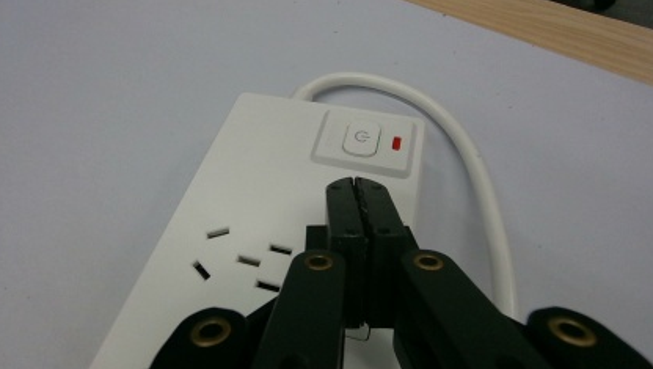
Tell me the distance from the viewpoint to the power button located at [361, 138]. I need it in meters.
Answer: 0.135
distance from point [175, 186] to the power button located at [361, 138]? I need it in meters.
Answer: 0.091
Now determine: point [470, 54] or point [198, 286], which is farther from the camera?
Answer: point [470, 54]
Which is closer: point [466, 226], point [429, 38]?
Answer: point [466, 226]
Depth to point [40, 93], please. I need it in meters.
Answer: 0.201
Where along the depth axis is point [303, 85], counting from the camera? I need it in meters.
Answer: 0.181
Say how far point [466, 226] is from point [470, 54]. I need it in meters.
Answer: 0.116
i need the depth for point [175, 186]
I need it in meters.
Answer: 0.160
